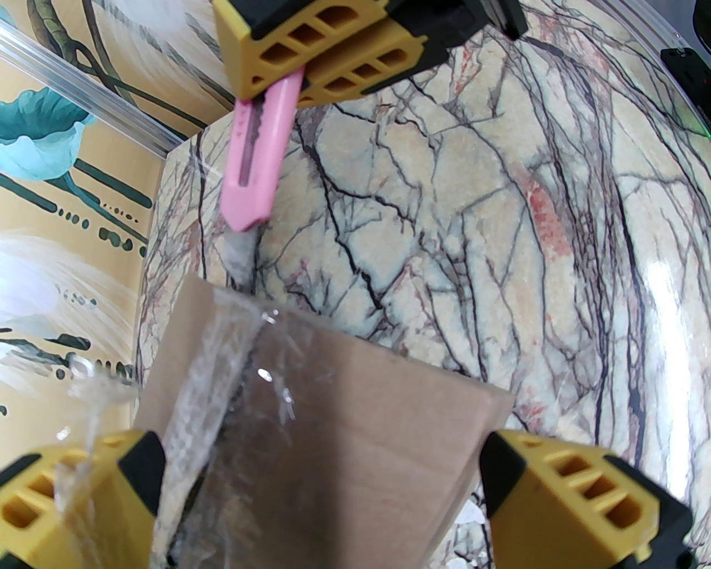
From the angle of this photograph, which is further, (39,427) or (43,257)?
(43,257)

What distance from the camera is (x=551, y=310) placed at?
21.5 centimetres

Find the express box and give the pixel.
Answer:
[344,423]

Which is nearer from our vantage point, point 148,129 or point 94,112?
point 94,112

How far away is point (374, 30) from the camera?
0.099 meters

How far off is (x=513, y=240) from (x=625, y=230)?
0.095 metres

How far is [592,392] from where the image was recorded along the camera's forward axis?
0.593ft

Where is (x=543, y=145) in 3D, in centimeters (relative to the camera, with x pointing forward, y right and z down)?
(24.9, 18.1, -10.4)

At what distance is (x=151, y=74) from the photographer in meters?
0.475

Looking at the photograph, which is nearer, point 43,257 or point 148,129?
point 43,257

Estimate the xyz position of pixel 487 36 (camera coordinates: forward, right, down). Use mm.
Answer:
(309, 180, -258)

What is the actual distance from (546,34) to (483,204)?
0.231 meters

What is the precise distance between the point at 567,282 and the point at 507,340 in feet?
0.197

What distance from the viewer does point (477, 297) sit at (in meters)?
0.247

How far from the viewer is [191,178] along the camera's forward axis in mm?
500

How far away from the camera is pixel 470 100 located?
0.982 ft

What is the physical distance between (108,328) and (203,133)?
1.070 ft

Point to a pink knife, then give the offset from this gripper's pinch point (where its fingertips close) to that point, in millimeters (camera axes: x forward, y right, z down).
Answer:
[254, 162], offset (30, -18, -83)

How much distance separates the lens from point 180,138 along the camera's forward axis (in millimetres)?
617
